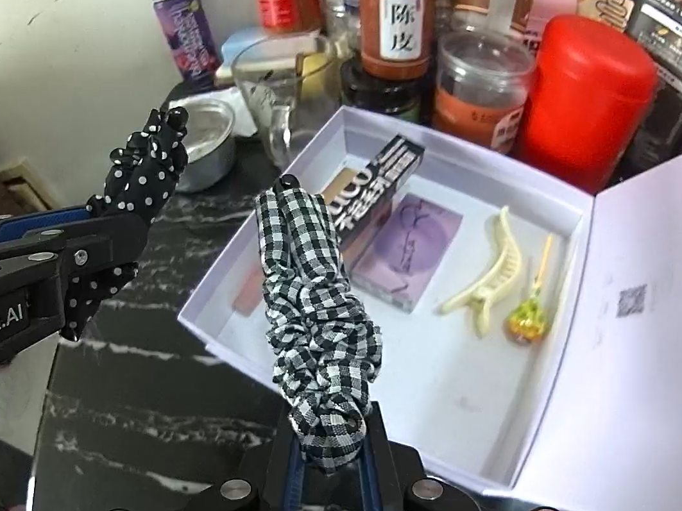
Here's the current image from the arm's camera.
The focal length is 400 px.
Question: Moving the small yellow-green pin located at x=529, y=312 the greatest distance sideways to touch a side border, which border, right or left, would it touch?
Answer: Left

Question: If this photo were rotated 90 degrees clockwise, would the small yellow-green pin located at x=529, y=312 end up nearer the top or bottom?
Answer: Bottom

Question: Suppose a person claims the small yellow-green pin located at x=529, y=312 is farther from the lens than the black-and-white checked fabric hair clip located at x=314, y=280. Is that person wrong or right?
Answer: Right

